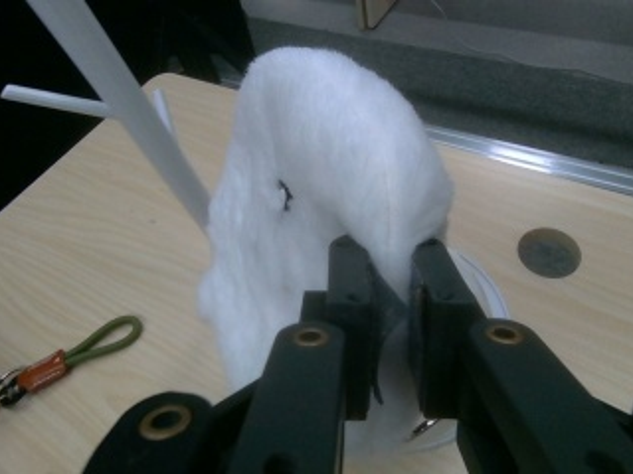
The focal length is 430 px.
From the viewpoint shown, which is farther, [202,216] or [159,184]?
[159,184]

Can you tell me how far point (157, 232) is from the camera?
17.47 inches

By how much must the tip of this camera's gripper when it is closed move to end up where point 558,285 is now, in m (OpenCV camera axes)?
(0.173, 0.029, 0.211)

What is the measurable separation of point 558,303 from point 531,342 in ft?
0.96

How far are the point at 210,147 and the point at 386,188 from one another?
431mm

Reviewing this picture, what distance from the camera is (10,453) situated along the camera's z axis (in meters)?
0.35

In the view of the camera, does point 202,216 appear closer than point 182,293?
Yes

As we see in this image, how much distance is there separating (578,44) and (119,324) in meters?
1.38

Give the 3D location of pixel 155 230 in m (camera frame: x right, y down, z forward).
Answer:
(-0.163, -0.007, 0.446)

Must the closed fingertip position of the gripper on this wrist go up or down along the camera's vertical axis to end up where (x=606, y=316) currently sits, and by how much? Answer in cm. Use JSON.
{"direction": "down", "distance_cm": 5.1}

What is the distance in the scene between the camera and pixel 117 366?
37.2 cm

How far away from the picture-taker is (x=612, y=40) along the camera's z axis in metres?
1.17

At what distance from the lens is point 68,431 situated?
13.86 inches

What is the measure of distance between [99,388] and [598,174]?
0.48 meters

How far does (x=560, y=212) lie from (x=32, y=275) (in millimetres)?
508

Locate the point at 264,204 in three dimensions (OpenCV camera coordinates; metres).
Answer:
(-0.019, -0.012, 0.163)

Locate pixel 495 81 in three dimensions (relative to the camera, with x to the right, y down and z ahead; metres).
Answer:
(0.470, -0.407, 1.096)

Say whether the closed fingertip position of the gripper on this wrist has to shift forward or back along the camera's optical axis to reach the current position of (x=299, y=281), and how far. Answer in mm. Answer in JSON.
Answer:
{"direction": "forward", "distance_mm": 30}

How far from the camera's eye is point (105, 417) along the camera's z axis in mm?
350

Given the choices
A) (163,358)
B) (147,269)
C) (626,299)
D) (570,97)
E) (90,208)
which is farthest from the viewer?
(570,97)

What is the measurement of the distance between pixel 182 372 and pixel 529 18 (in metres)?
1.44

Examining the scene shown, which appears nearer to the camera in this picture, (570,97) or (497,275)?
(497,275)

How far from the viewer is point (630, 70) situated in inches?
41.65

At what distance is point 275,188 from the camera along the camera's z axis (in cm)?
15.3

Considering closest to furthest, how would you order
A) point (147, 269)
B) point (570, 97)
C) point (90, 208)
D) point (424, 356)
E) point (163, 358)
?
point (424, 356) < point (163, 358) < point (147, 269) < point (90, 208) < point (570, 97)

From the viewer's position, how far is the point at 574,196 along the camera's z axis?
0.35 meters

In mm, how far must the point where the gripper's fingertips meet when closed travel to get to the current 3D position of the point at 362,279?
27
